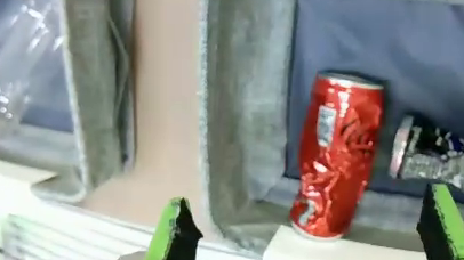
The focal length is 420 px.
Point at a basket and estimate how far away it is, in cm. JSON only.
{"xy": [238, 74], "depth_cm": 31.5}
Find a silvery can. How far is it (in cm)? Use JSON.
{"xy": [461, 161], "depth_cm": 28.3}
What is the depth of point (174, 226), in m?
0.12
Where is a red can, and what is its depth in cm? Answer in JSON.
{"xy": [330, 154], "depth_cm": 30.2}
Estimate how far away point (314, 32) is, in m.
0.33
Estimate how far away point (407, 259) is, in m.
0.30
